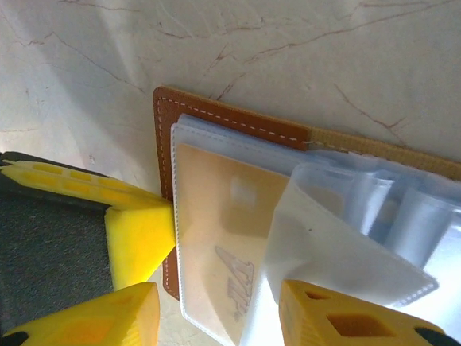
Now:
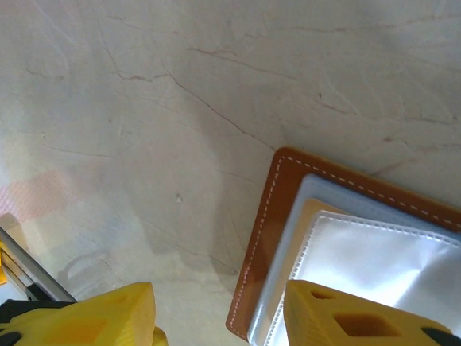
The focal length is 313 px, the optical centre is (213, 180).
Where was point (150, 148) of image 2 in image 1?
[60, 113]
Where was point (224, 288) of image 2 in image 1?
hidden
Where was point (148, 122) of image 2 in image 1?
[52, 86]
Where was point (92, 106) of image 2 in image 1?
[11, 80]
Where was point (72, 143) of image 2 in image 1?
[8, 122]
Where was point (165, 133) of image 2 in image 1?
[66, 94]
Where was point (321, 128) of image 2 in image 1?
[170, 59]
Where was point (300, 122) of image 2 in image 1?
[153, 56]
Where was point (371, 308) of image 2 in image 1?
on the gripper
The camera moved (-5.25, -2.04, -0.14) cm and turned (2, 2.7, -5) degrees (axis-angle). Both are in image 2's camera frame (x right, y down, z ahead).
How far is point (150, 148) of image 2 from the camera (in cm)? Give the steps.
In image 1: (60, 113)
Lens distortion: small
Without the rotation = (60, 113) rotated by (-2, -2.7, 5) degrees = (49, 109)
Shift in x = 49 - 150 = -101 px
Pixels from centre = 49 - 213 = -164 px
Depth = (focal length · move right - pixels from centre · move ahead) / shift = (313 · (-5.25) - (-164) · (-0.14)) / (-101) = (-1643.25 - 22.96) / (-101) = -1666.21 / (-101) = 16.5 cm
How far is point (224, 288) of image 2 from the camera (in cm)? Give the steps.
In image 1: hidden, so can't triangulate
Estimated depth ≈ 16.4 cm
